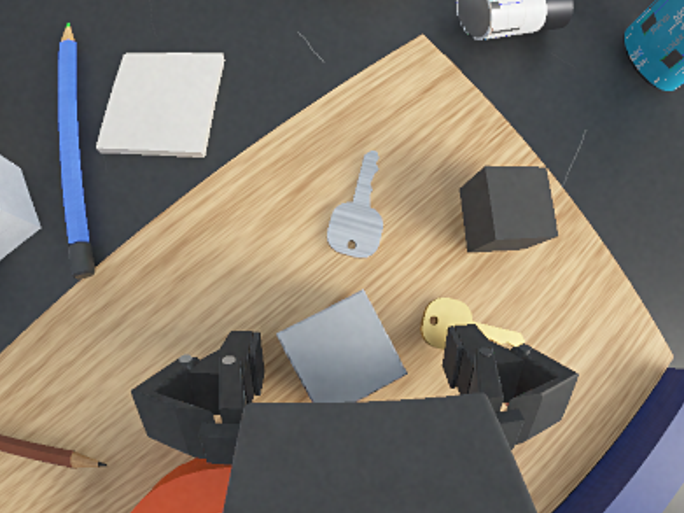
Q1. Report the depth value at the key near column 455, row 316. (Unit: centimetres)
A1. The key near column 455, row 316 sits about 17.3 centimeters away.

Q2. Can you tell how far the surface at column 592, row 128 is from the camera? (Unit: centimetres)
A2. Maybe 20.2 centimeters.

Q3. Distance, the surface at column 2, row 93 to the tile near column 161, row 104? (Unit: centimetres)
A3. About 11.1 centimeters.

Q4. Report the depth value at the surface at column 679, row 293. (Unit: centimetres)
A4. 19.2 centimeters or so.

Q5. Where along the depth axis is the tile near column 161, row 104, counting from the camera? (Unit: centimetres)
A5. I'd estimate 17.5 centimeters.

